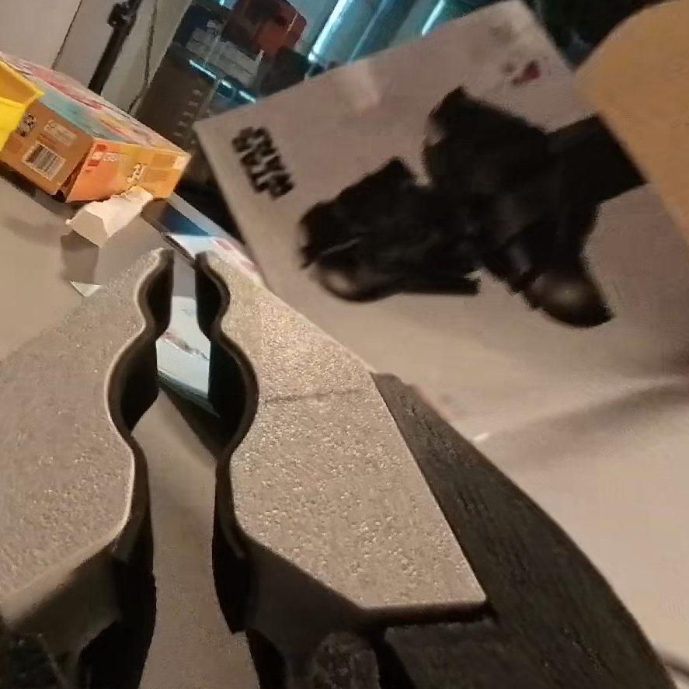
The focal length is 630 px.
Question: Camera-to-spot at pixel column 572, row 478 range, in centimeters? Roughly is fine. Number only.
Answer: 22

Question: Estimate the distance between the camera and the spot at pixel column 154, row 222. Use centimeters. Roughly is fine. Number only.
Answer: 60

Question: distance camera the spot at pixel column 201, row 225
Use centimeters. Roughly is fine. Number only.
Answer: 70

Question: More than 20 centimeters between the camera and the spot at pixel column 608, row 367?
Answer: yep

